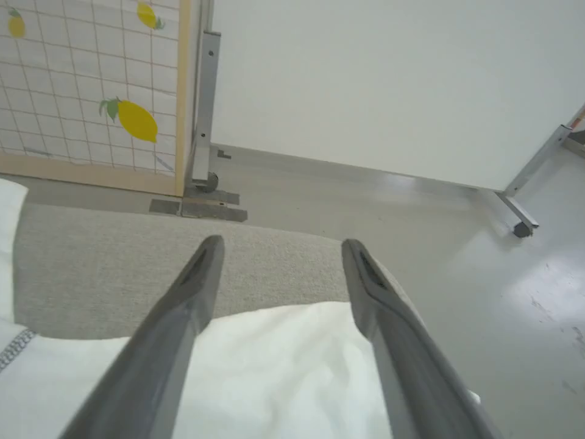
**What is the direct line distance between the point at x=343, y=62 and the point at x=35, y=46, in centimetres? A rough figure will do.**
The distance separating the point at x=343, y=62 and the point at x=35, y=46 is roughly 68 centimetres.

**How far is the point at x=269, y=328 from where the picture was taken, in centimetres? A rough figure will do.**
Relative to the camera, the point at x=269, y=328 sits at a depth of 21 centimetres.

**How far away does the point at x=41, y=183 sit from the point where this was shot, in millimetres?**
The range from the camera to the point at x=41, y=183 is 693 millimetres.

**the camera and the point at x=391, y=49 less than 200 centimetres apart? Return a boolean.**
true

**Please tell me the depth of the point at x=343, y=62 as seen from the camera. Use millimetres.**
The z-distance from the camera to the point at x=343, y=62 is 781 millimetres.

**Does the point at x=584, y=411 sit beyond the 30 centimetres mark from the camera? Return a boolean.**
true

